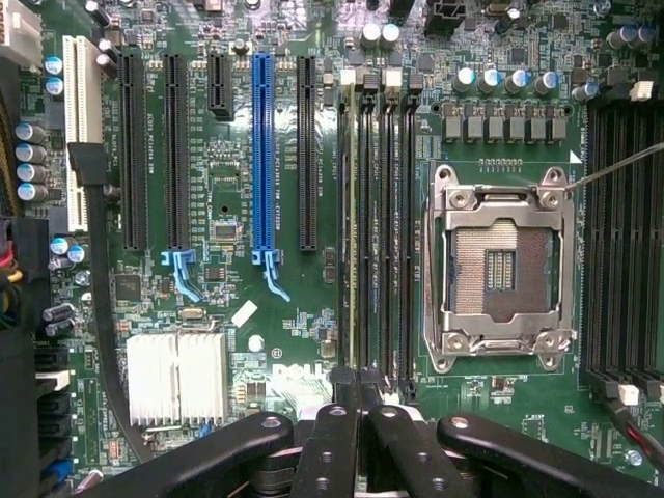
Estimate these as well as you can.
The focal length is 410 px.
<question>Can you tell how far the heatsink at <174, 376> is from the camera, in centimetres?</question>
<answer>18.9</answer>
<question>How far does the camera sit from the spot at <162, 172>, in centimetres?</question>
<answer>19.4</answer>
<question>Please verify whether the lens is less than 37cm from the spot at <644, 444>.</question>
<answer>yes</answer>
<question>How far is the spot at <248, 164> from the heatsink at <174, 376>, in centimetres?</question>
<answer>10.5</answer>
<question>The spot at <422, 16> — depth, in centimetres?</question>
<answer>19.6</answer>
